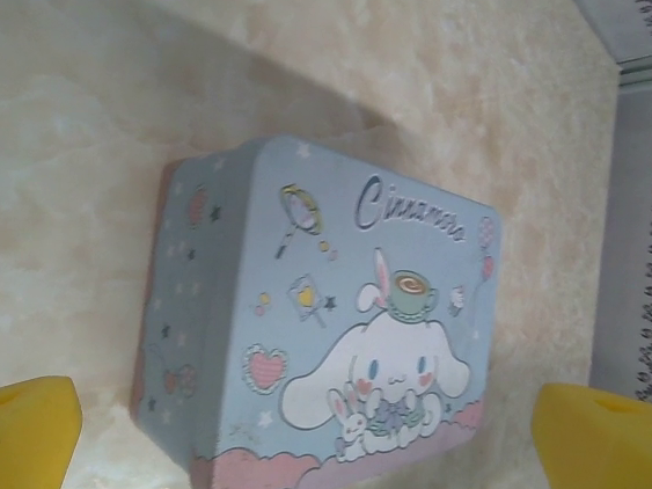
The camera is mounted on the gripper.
closest to lens, the surface at (344, 13) or the light-blue cartoon tin box near (322, 326): the light-blue cartoon tin box near (322, 326)
distant one of the surface at (117, 296), the surface at (467, 58): the surface at (467, 58)
the surface at (105, 253) vs the surface at (541, 184) nearer camera: the surface at (105, 253)
the surface at (70, 45) depth from viewpoint: 0.171 m
the surface at (566, 369) depth from viewpoint: 0.565 m
